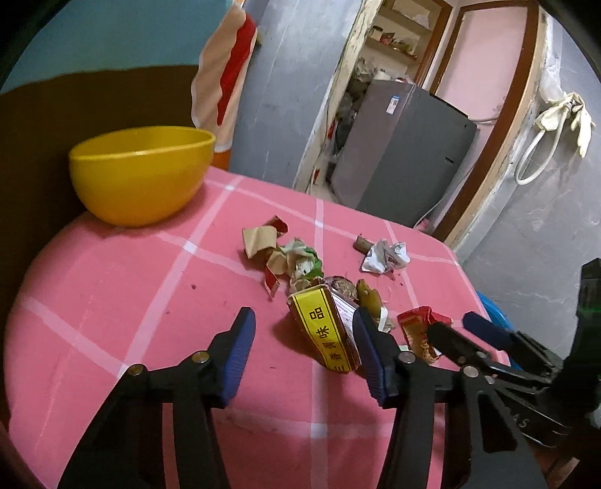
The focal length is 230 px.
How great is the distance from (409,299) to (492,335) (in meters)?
0.094

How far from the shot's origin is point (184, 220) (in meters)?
0.174

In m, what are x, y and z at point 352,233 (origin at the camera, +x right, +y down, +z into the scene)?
(0.059, -0.023, 0.264)

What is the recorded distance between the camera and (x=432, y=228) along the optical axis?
3.580ft

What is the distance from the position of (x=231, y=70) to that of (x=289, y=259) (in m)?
0.365

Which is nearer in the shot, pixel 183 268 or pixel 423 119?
pixel 183 268

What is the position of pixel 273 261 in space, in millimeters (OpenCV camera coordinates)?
(-19, 6, 155)

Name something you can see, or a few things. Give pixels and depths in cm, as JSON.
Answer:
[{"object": "yellow-banded carton", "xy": [324, 331], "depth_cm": 11.6}, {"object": "yellow bowl", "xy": [140, 172], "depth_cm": 11.0}]

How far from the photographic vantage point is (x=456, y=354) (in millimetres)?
109

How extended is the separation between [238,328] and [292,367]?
0.162 ft

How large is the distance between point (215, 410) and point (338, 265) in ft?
0.529

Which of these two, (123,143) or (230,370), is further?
(123,143)

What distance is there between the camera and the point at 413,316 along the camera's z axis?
6.37 inches

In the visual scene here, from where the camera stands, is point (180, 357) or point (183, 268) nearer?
point (180, 357)

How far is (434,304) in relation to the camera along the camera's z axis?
21.2 cm

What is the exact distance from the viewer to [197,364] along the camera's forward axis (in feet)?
0.230

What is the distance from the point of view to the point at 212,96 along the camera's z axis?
292 millimetres

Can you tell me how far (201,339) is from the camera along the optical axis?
0.115 metres
